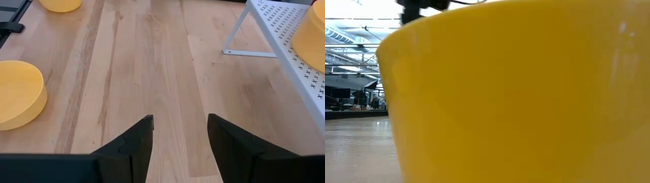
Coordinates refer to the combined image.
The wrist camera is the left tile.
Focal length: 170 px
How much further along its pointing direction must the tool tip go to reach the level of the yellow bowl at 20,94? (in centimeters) Approx. 17.0 cm.
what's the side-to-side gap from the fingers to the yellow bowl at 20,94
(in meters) 0.262 m left to line up with the yellow bowl at 20,94.
